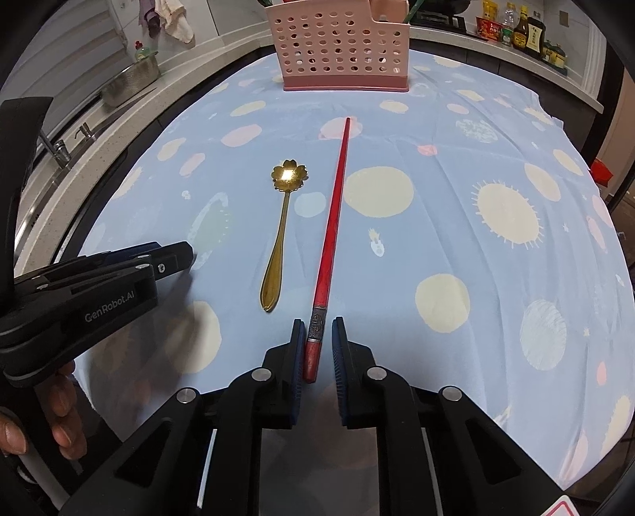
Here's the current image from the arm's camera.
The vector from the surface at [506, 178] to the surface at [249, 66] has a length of 614 mm.
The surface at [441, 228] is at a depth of 147 mm.
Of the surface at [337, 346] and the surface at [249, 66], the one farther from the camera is the surface at [249, 66].
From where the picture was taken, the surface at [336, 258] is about 147 mm away.
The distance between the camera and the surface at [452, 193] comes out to 161 mm.
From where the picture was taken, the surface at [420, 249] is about 142 mm away.
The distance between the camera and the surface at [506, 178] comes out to 163 mm.
